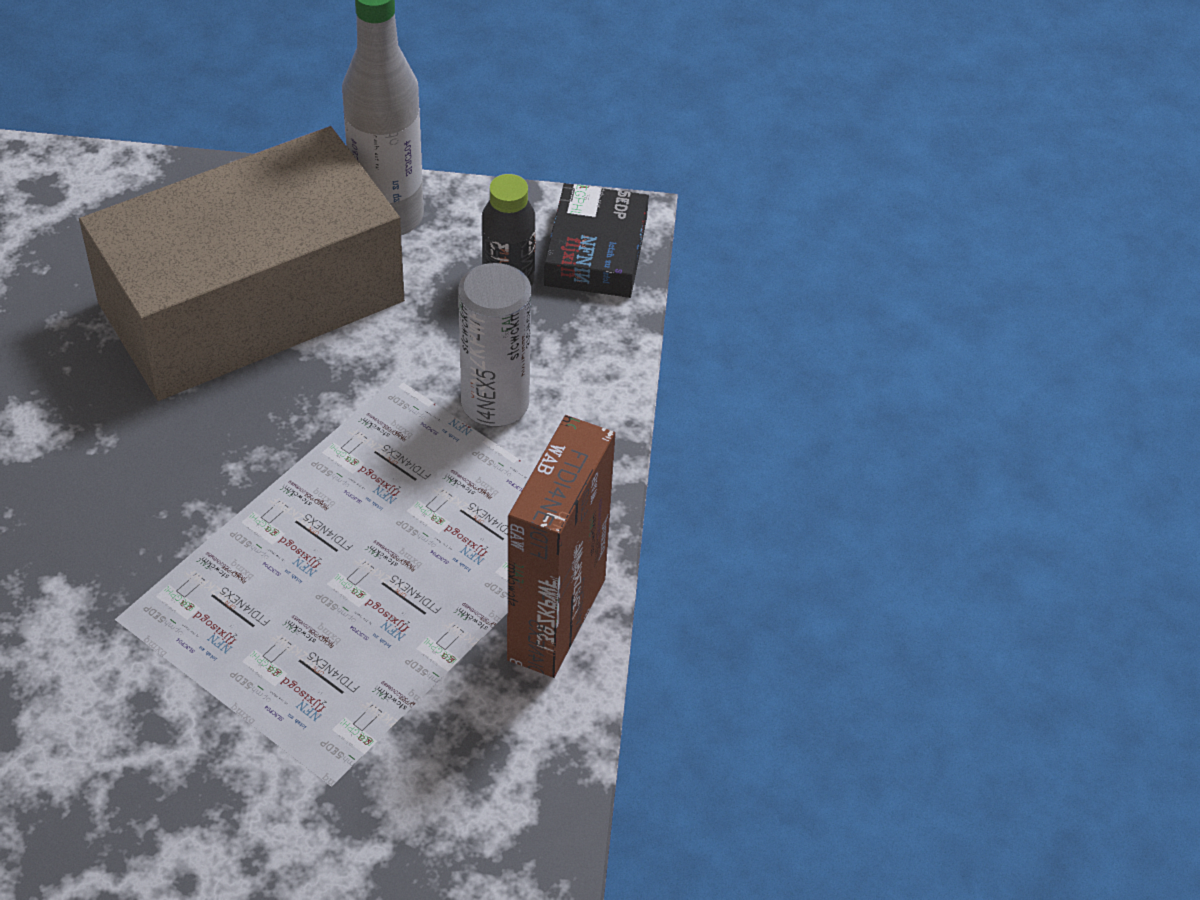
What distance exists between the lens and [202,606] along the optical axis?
145.8 cm

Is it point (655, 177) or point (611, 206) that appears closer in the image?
point (611, 206)

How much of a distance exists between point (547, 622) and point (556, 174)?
66.56 inches

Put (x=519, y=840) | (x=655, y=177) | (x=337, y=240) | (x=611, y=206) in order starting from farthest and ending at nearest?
(x=655, y=177), (x=611, y=206), (x=337, y=240), (x=519, y=840)

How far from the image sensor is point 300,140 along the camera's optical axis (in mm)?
1623

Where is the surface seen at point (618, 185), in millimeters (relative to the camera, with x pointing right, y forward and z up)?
(27, 2979, 387)

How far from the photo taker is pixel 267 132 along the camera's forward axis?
302.1 centimetres

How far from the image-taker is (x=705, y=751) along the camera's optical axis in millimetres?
2393

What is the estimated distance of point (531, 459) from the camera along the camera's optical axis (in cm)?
155.3

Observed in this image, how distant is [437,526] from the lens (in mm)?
1510

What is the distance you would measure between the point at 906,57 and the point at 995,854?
1.375m

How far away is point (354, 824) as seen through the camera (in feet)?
4.446

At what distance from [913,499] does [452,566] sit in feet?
4.132

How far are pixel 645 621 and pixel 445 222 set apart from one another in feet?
2.989

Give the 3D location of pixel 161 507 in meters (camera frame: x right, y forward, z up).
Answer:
(-0.325, 1.512, -0.043)

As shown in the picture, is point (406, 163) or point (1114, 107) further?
point (1114, 107)

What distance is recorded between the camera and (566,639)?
1425 mm

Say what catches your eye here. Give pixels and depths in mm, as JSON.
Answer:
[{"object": "bottle", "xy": [384, 112], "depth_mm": 1586}]
